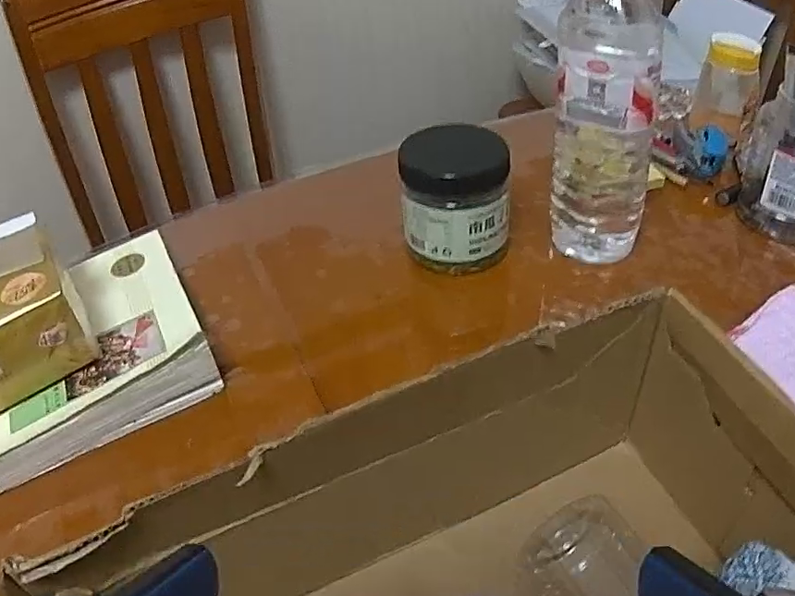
A curtain drawn across the picture starting from the left side would cover which first, the white bottle at (608, 21) or the black-lidded jar?
Answer:
the black-lidded jar
Which side of the white bottle at (608, 21), right or left in the image, would need padding to protect it from a sideways knock against the black-lidded jar?
Answer:
left
